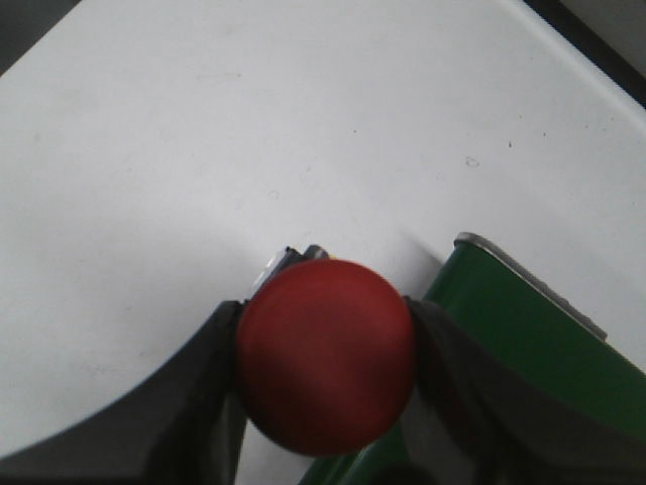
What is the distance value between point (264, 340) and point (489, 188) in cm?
24.4

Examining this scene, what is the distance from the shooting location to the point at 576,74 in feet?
1.11

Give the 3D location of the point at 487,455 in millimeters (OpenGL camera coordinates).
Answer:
(24, -34, -73)

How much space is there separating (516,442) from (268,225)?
0.732ft

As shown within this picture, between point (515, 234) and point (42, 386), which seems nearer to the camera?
point (42, 386)

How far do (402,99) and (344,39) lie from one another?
51 mm

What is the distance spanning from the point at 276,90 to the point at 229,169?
5.5 centimetres

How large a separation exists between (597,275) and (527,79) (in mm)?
135

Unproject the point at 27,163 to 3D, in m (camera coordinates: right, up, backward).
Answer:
(-0.153, 0.029, -0.257)

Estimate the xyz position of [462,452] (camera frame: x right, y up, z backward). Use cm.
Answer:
(2.3, -3.8, -8.2)

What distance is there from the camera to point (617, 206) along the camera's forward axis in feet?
1.08

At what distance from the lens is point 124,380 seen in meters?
0.25

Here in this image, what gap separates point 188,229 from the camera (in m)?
0.27

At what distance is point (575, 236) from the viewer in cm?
32.0

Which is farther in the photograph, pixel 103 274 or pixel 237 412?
pixel 103 274

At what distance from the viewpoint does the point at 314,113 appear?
295 mm

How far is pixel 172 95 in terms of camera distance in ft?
0.91

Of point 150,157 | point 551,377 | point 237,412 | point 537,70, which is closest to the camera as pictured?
point 237,412

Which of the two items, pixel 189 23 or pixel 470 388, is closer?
pixel 470 388

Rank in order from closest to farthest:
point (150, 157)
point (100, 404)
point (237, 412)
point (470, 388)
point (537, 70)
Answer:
point (470, 388) → point (237, 412) → point (100, 404) → point (150, 157) → point (537, 70)

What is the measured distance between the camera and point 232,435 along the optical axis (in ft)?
0.33

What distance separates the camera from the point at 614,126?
33.9 centimetres

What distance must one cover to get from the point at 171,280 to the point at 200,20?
0.15m
